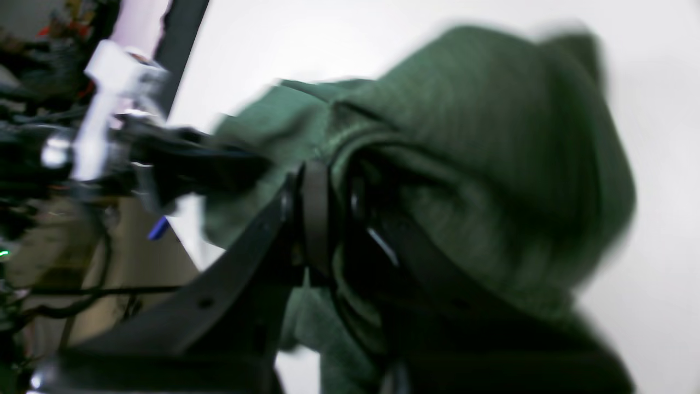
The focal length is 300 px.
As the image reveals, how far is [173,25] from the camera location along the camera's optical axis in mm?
547

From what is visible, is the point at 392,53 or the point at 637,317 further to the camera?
the point at 392,53

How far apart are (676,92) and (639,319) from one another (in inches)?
3.46

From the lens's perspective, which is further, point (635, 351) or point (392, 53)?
point (392, 53)

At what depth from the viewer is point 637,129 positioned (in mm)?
119

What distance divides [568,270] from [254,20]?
386 mm

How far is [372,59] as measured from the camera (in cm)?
21.9

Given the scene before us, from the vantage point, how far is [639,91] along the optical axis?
12.1 cm

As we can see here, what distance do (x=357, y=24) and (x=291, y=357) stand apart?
0.258 meters

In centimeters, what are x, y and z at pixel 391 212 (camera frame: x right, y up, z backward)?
(1.3, -0.4, -9.1)

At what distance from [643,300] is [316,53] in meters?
0.265

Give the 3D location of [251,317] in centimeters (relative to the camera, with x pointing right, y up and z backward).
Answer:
(-2.2, -2.6, -6.5)

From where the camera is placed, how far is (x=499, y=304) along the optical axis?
59 mm

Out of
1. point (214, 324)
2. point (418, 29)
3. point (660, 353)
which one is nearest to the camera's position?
point (214, 324)

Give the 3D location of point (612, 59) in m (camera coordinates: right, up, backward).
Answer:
(0.114, 0.060, -0.128)

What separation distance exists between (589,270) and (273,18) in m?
0.350

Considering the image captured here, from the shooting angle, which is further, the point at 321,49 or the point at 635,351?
the point at 321,49

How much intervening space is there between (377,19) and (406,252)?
210 millimetres

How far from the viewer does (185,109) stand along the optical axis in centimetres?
43.7

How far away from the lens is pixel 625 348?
0.111 meters

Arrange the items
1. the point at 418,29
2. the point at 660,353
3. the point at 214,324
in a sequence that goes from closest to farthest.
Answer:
the point at 214,324 → the point at 660,353 → the point at 418,29

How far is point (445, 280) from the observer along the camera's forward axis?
0.064m

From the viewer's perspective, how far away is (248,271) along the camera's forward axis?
0.218 feet
